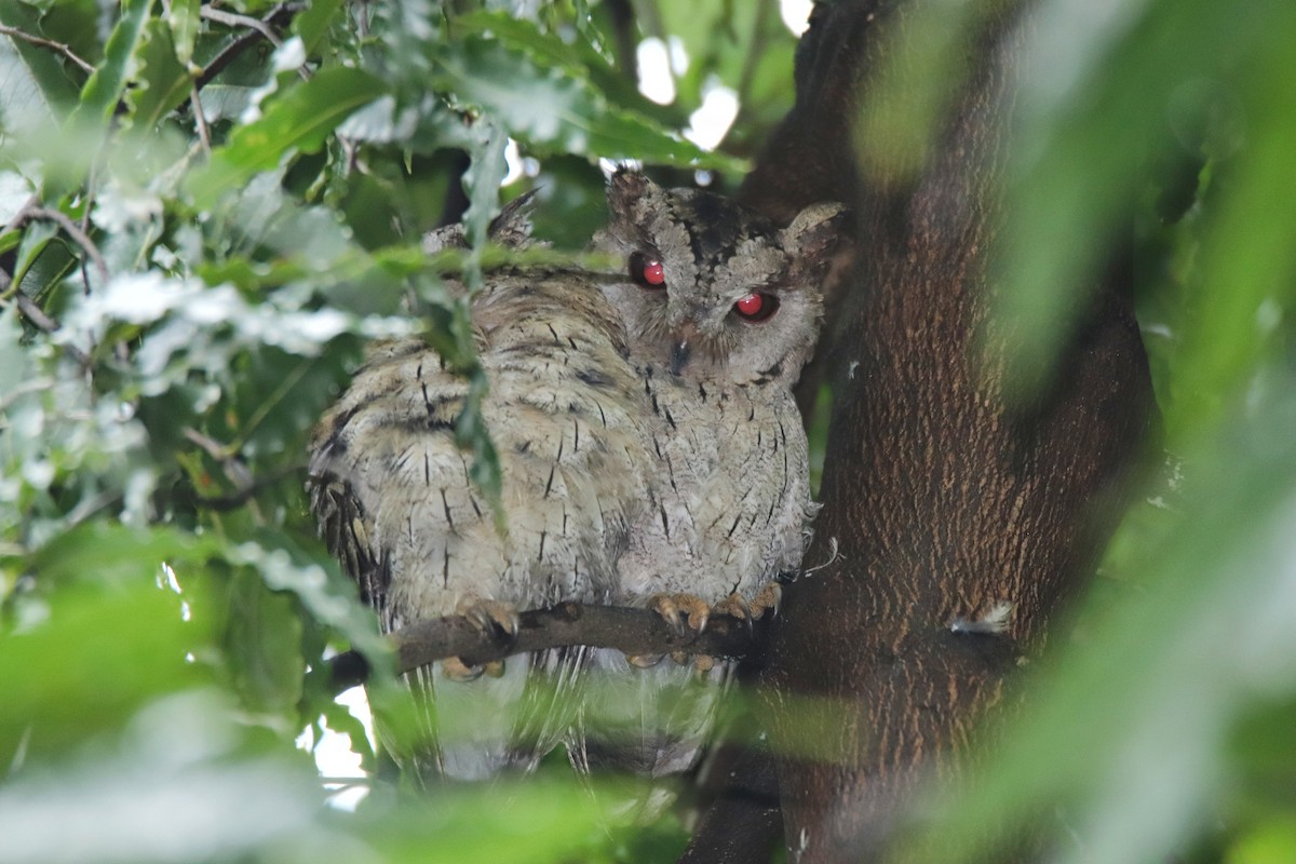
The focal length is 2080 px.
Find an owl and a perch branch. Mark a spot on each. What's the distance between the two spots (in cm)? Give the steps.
Owl: pixel (704, 444), depth ≈ 81.2 cm
Perch branch: pixel (552, 634), depth ≈ 70.8 cm
Difference in the image plane ≈ 8.4 cm
Depth difference = 81.2 - 70.8 = 10.4 cm
Straight-line distance = √(difference in the image plane² + depth difference²) = √(8.4² + 10.4²) = 13.4 cm
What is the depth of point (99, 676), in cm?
42.8
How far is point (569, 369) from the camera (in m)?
0.768
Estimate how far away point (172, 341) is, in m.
0.560
